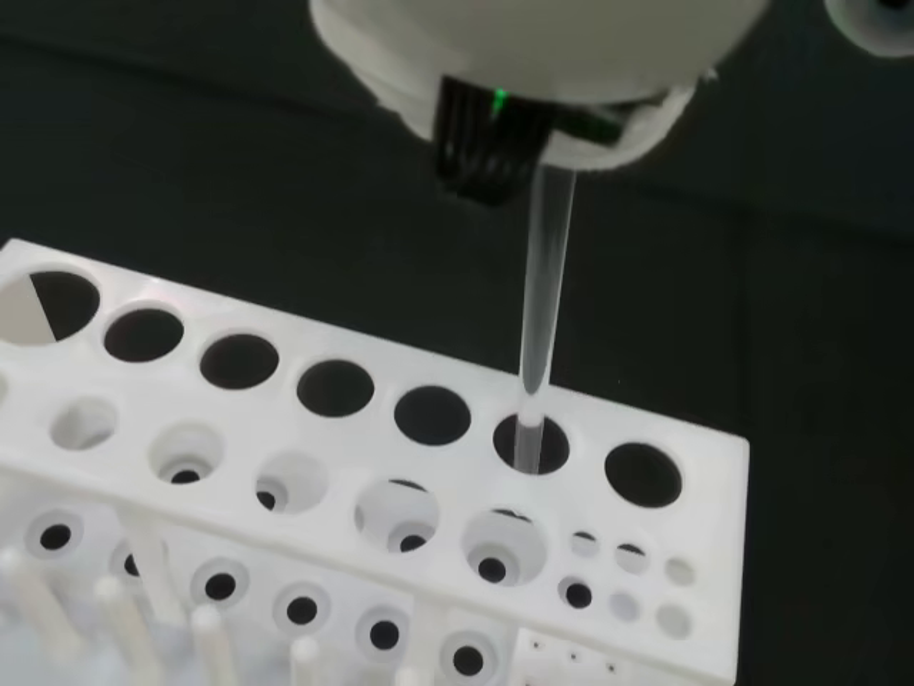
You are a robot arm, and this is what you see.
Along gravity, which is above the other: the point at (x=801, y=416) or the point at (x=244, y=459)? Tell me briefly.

It's the point at (x=244, y=459).

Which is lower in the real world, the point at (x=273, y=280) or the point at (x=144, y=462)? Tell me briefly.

The point at (x=273, y=280) is lower.

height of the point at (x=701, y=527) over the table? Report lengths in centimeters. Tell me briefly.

Its height is 9 centimeters.

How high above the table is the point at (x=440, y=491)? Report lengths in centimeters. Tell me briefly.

It's 9 centimeters up.

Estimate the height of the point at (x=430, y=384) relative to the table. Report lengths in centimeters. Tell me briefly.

It's 9 centimeters up.

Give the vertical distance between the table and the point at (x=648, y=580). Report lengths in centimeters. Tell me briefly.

It's 9 centimeters up.

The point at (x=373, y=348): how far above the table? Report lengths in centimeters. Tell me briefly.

It's 9 centimeters up.

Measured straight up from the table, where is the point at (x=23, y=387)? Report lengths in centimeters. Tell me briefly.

It's 9 centimeters up.

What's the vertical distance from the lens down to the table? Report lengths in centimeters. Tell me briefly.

It's 29 centimeters up.

